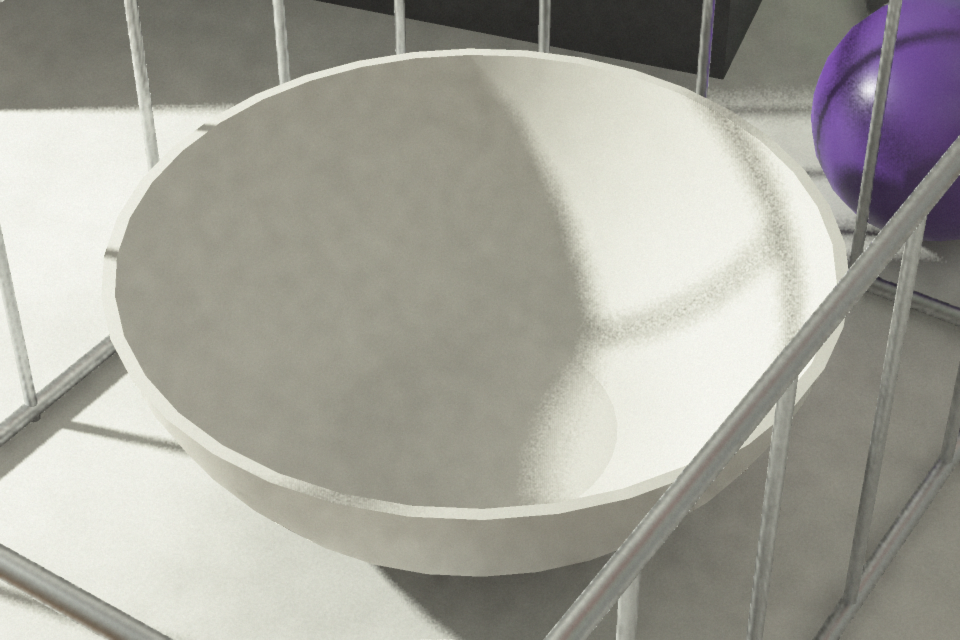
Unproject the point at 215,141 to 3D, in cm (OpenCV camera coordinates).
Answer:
(-6.6, -4.5, 48.5)

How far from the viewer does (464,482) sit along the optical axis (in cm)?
46.7

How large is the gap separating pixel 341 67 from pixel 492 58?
40 millimetres

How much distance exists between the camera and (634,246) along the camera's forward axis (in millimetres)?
507

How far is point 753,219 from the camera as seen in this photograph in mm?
482

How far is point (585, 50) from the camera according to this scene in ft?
2.025

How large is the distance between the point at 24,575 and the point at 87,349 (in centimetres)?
22.3

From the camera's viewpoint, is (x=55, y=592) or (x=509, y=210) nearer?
(x=55, y=592)

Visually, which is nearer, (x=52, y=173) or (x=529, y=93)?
(x=529, y=93)

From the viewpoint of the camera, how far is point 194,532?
1.511 ft

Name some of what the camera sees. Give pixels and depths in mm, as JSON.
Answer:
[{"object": "bowl", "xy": [466, 301], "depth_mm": 515}]

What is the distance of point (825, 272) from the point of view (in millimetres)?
447

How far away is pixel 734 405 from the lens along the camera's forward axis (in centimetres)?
46.2

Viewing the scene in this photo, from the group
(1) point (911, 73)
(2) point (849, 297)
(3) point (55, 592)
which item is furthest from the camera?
(1) point (911, 73)

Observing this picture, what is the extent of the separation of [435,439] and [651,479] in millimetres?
99

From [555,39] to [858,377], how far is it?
0.173 meters

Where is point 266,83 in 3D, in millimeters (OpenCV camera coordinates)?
(-66, -74, 605)

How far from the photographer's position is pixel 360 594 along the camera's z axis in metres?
0.446
